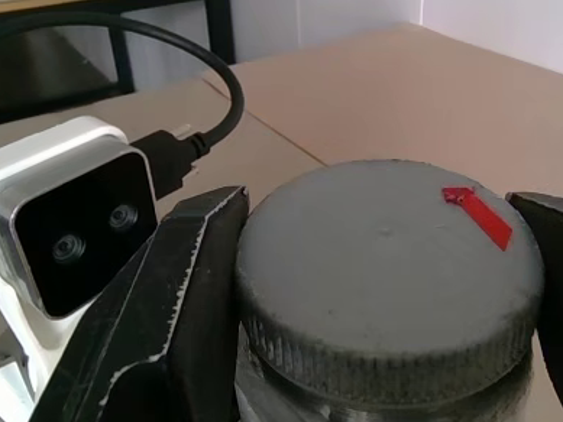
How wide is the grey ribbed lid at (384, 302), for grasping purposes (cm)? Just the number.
4.2
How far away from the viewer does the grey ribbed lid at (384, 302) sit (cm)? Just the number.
7.4
